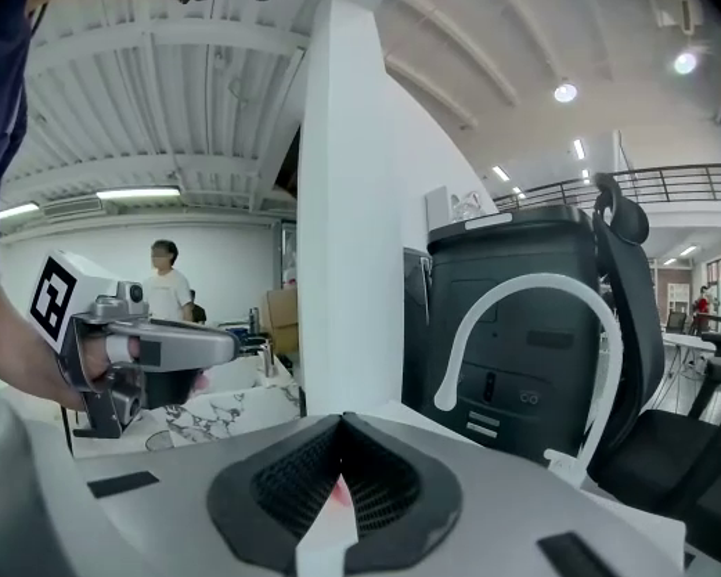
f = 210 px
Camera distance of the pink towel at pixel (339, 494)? 25.9 cm
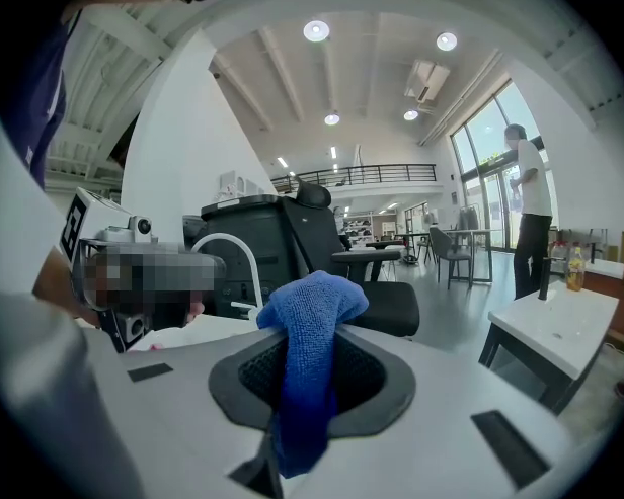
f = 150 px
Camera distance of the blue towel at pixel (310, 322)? 8.3 cm
